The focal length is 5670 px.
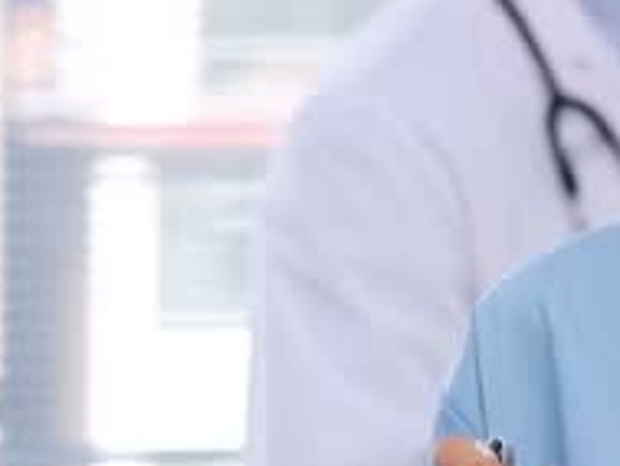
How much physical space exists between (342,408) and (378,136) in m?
0.23

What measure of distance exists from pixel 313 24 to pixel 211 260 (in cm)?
28

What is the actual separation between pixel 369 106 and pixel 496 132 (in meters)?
0.10

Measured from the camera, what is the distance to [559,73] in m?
4.17

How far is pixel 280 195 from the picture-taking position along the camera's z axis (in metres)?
4.05

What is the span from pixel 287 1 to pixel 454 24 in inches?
75.6

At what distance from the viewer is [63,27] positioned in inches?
236

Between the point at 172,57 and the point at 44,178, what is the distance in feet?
0.64

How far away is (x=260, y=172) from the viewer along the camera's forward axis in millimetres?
6126

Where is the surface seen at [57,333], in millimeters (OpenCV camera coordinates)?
(-266, 105, 5997)

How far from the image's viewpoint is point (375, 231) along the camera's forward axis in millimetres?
3959

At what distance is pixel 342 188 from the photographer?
13.1 ft

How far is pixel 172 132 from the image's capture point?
19.9ft

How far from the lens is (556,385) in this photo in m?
2.70

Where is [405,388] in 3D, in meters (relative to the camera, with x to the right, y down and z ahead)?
(0.07, 0.11, 3.91)

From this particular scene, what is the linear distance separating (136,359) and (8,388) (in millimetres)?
140

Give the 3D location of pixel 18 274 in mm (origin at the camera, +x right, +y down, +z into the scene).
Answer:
(-307, 43, 5992)

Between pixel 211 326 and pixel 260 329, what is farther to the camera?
pixel 211 326

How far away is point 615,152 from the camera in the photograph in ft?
13.6

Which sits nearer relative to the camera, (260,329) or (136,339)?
(260,329)
